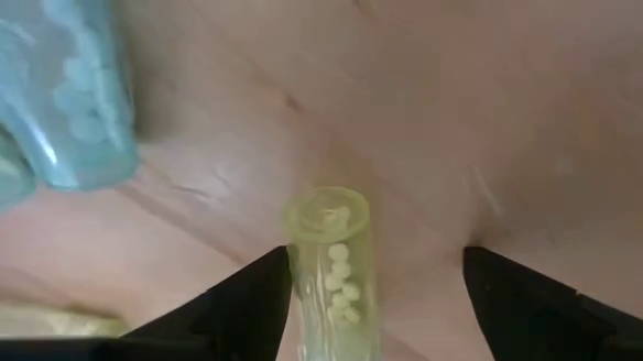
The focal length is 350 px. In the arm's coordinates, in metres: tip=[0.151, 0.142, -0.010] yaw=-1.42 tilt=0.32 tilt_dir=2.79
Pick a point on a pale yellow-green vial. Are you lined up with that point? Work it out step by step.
Pale yellow-green vial: pixel (333, 288)
Going straight down, the gripper lands at: (384, 251)
Gap right in the picture ≈ -0.014 m
Gap up in the picture ≈ -0.003 m
Picture right, in the arm's axes = (cos(yaw), sin(yaw)) = (cos(-1.42), sin(-1.42)) = (0.150, -0.989)
Picture up, in the arm's axes = (-sin(yaw), cos(yaw)) = (0.989, 0.150)
Move = gap right × picture right + gap up × picture up = -0.014 × (0.150, -0.989) + (-0.003) × (0.989, 0.150) = (-0.005, 0.013) m
Target = tip + move = (0.151, 0.142) + (-0.005, 0.013) = (0.146, 0.155) m
Length of the move = √((-0.005)² + 0.013²) = 0.014 m
Lined up (within 0.02 m)? 0.014 < 0.02, so yes
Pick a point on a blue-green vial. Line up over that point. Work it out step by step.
Blue-green vial: pixel (69, 93)
Going straight down, the gripper lands at: (384, 251)
Gap right in the picture ≈ -0.066 m
Gap up in the picture ≈ 0.053 m
Picture right, in the arm's axes = (cos(yaw), sin(yaw)) = (cos(-1.42), sin(-1.42)) = (0.150, -0.989)
Picture up, in the arm's axes = (-sin(yaw), cos(yaw)) = (0.989, 0.150)
Move = gap right × picture right + gap up × picture up = -0.066 × (0.150, -0.989) + 0.053 × (0.989, 0.150) = (0.043, 0.073) m
Target = tip + move = (0.151, 0.142) + (0.043, 0.073) = (0.194, 0.215) m
Length of the move = √(0.043² + 0.073²) = 0.085 m
Already lined up (within 0.02 m)? 0.085 ≥ 0.02, so no
